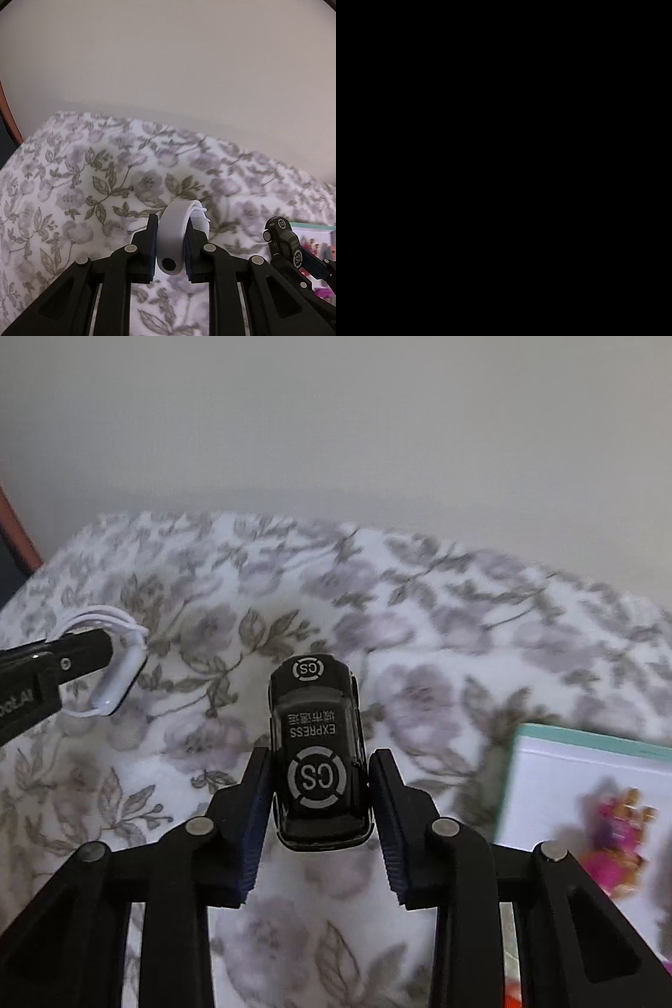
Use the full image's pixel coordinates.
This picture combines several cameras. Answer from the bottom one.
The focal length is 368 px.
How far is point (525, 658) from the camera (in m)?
0.260
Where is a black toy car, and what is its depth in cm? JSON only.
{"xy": [318, 759], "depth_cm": 10.8}
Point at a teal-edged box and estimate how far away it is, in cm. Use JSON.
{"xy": [626, 749], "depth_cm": 17.8}
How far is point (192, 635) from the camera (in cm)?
34.4
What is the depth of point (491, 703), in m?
0.245
